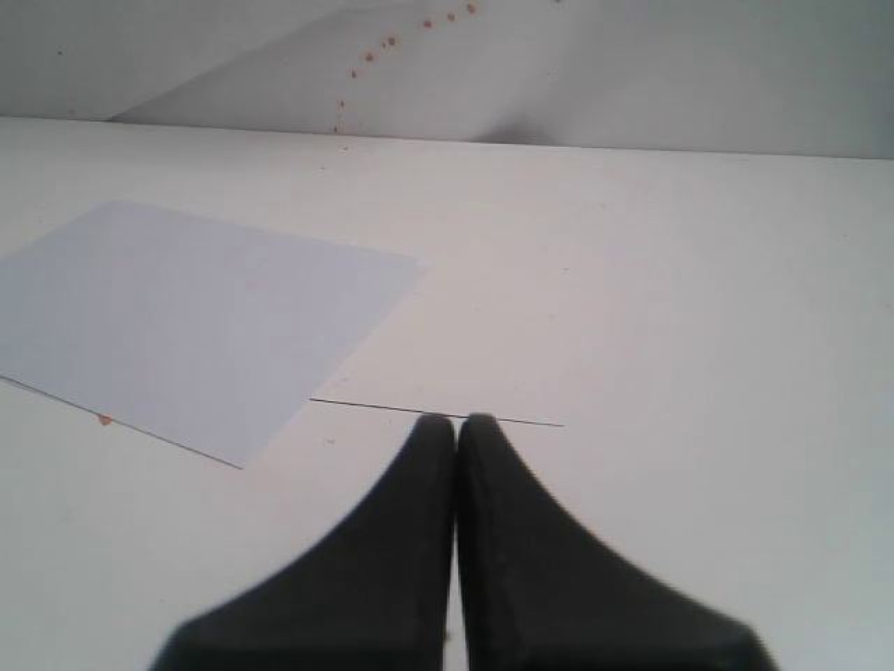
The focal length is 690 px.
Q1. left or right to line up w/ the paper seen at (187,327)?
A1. My answer: left.

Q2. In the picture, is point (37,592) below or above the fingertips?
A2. Point (37,592) appears below the fingertips in the picture.

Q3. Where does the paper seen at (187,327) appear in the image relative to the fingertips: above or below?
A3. The paper seen at (187,327) appears above the fingertips in the image.

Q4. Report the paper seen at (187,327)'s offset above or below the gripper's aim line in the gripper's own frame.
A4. Go 9.4 cm down.

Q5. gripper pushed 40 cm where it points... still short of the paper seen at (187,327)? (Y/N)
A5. N

